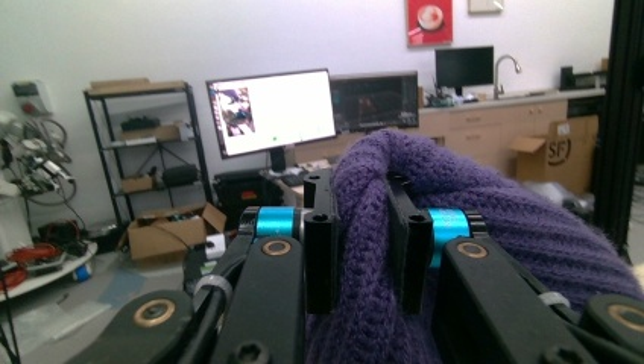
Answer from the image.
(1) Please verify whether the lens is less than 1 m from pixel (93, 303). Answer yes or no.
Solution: no
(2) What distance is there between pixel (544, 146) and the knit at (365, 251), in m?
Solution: 3.12 m
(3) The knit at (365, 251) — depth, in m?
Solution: 0.09 m
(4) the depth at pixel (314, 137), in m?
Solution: 1.74 m
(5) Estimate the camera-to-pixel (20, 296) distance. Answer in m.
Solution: 2.07 m
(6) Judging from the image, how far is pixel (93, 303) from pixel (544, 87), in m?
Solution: 4.43 m
